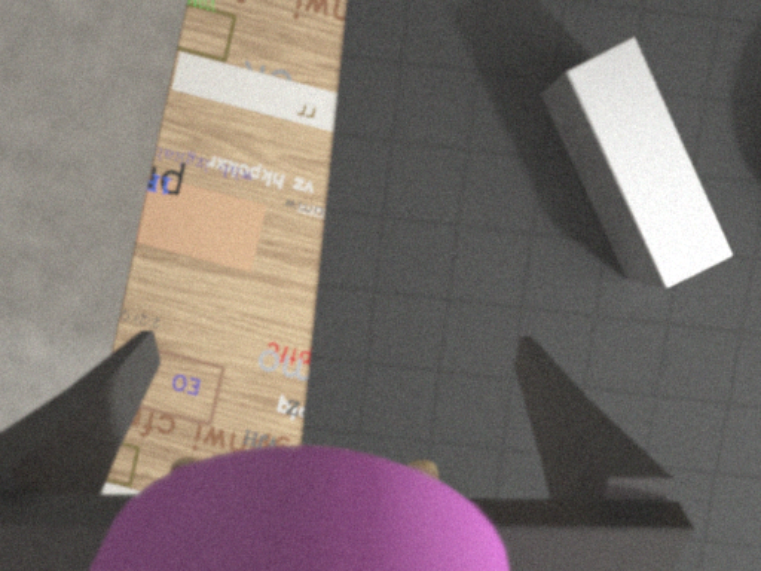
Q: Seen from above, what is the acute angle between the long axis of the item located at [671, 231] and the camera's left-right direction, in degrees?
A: 63
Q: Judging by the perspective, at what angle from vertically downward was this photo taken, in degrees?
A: 5
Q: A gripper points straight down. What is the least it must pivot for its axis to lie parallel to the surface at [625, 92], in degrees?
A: 90
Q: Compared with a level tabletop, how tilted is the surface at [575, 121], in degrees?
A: 90
